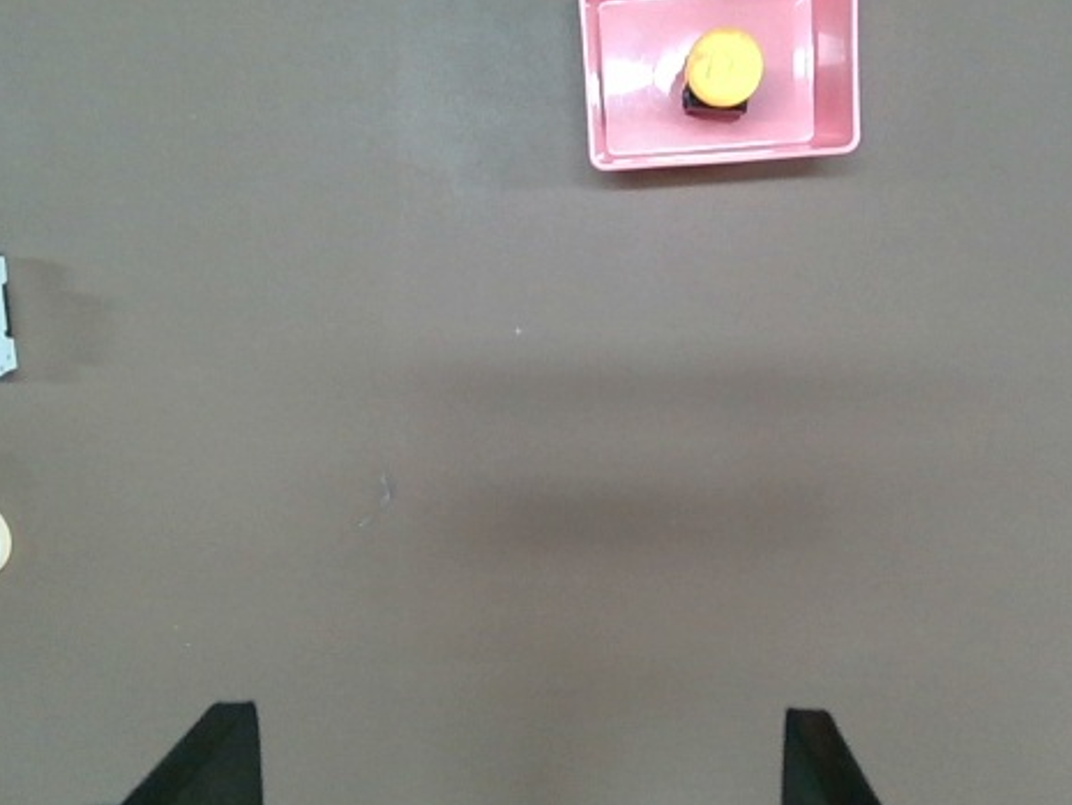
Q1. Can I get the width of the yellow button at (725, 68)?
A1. About 39 mm, judging by the image.

